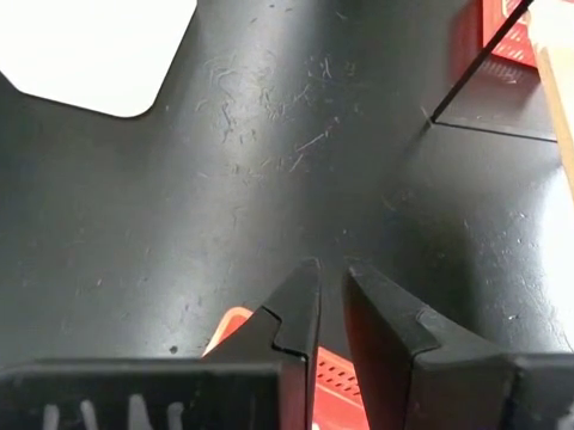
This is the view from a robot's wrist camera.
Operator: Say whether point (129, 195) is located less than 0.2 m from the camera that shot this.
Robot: Nope
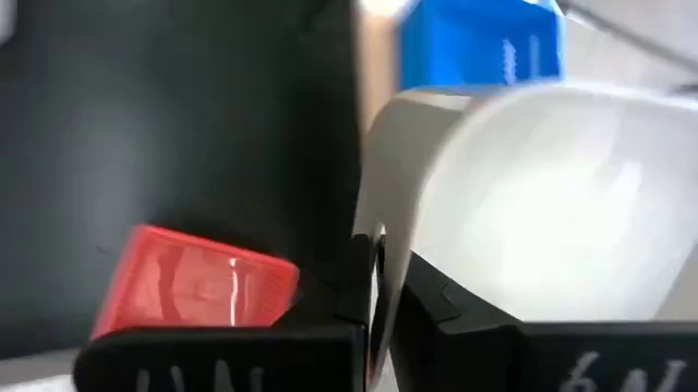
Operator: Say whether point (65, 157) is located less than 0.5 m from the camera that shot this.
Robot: Yep
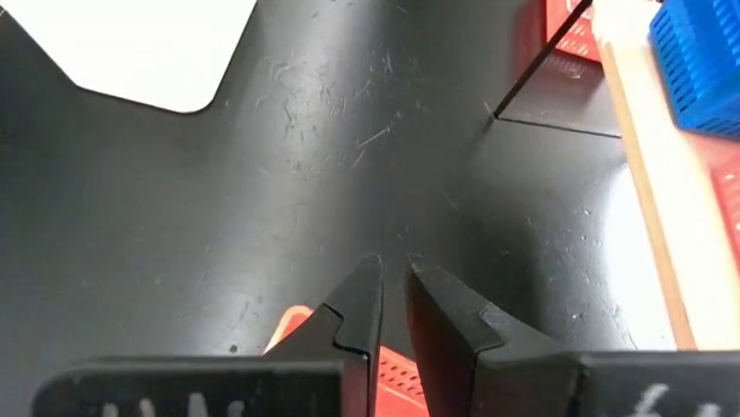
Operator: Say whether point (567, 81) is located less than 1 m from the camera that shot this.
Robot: Yep
